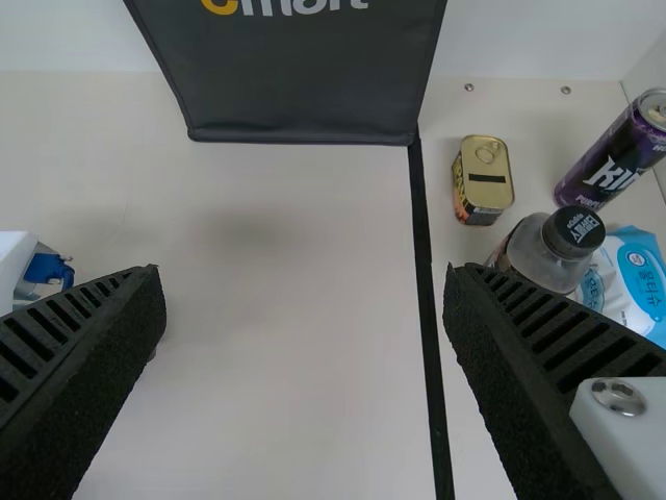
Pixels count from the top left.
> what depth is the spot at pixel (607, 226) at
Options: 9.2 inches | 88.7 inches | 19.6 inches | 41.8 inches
19.6 inches
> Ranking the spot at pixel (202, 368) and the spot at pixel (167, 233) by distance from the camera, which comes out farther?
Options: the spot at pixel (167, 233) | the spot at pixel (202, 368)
the spot at pixel (167, 233)
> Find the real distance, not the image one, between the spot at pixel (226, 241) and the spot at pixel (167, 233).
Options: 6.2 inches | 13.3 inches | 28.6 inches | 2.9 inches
2.9 inches
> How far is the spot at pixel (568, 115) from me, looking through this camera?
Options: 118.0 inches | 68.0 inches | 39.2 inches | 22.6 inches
22.6 inches
